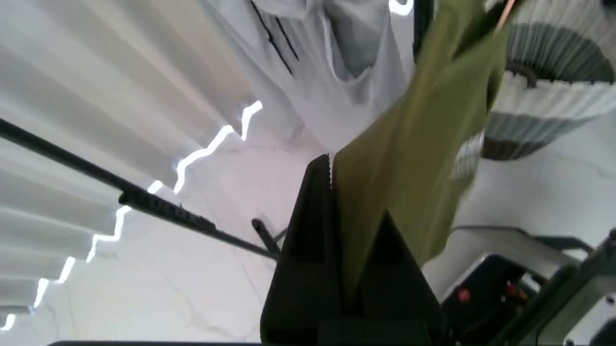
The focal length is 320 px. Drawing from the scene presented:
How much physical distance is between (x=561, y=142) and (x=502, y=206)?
315mm

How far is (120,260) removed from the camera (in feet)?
4.706

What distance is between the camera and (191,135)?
4.754 feet

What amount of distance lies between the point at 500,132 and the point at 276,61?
29.48 inches

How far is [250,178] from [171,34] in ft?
2.122

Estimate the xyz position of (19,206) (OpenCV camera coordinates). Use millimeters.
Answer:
(-1049, 113, 1128)

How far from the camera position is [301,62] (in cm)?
55.4

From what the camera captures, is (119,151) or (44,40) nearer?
(44,40)

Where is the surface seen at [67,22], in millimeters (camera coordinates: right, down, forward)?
(-672, -433, 868)

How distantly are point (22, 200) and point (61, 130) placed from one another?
0.336 metres

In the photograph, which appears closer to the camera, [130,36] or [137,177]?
[130,36]

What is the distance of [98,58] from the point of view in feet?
3.211

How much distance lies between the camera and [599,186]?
100.1 cm

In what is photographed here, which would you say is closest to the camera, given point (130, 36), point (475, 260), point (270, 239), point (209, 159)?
point (475, 260)

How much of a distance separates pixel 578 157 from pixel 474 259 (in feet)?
2.049

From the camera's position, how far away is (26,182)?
1.120 metres

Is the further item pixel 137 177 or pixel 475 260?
pixel 137 177

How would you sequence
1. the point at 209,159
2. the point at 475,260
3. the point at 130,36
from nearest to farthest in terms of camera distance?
1. the point at 475,260
2. the point at 130,36
3. the point at 209,159

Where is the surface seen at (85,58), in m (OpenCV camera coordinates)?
(-0.686, -0.366, 0.958)

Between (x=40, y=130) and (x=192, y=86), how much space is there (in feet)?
1.717

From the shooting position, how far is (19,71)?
0.882 metres

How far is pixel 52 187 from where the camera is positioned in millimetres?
1200

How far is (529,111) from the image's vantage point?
2.649 ft
